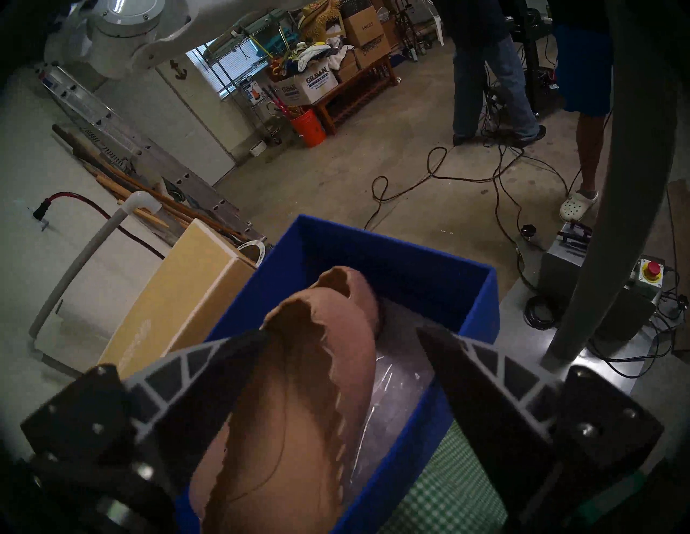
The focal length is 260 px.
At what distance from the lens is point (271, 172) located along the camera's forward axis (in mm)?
3010

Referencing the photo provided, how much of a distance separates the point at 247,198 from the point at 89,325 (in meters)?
2.719

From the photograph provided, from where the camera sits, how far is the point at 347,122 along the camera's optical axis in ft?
9.451

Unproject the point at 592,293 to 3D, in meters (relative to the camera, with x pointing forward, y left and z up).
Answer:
(0.480, -0.534, -0.062)

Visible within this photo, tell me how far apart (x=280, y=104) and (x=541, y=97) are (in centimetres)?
255.7

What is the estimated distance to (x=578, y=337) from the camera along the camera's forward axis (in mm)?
612

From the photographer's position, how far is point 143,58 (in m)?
0.206

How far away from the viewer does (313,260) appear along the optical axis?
0.227 m

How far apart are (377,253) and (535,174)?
5.360 ft

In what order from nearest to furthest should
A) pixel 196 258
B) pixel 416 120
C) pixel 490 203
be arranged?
pixel 196 258 < pixel 490 203 < pixel 416 120

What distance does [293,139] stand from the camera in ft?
10.947

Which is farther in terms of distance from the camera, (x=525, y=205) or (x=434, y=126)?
(x=434, y=126)

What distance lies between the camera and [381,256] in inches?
6.45

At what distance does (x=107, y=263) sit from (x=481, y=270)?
93.6 centimetres

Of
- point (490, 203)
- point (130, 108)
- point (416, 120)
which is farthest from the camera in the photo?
point (130, 108)

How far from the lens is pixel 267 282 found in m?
0.210

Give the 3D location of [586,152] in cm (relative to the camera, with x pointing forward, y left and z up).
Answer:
(85.7, -96.8, 45.0)

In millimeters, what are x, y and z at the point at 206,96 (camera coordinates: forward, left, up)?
(3134, 1820, 2252)

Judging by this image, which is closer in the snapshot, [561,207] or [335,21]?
[561,207]

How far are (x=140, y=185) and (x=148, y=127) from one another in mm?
2473

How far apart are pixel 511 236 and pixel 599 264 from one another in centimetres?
82.4

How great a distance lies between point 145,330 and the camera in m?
0.229
